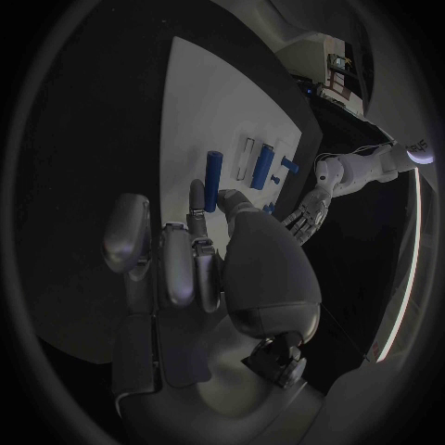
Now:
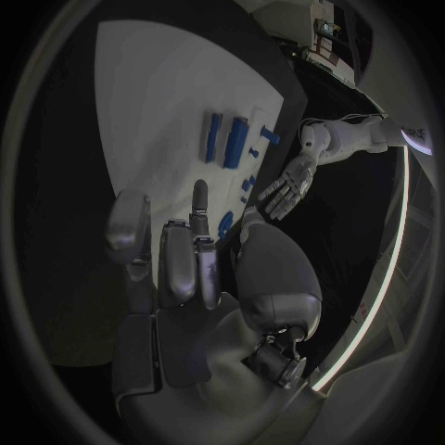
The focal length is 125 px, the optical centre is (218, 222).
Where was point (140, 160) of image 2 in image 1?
[186, 162]
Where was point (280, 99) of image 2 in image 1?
[298, 133]
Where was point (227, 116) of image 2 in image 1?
[258, 142]
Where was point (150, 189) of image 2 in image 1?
[189, 191]
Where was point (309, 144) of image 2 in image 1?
[323, 177]
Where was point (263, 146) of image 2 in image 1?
[283, 174]
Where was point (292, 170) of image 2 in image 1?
[308, 202]
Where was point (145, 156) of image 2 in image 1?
[190, 160]
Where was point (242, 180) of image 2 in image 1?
[263, 204]
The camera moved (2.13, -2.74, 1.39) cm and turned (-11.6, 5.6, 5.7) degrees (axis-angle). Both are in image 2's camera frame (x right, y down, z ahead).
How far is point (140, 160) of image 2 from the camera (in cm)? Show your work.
Match in image 1: (186, 162)
Lens distortion: too large to triangulate
Depth ≈ 10.4 cm
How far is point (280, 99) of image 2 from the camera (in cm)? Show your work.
Match in image 1: (298, 133)
Lens distortion: too large to triangulate
Depth ≈ 23.6 cm
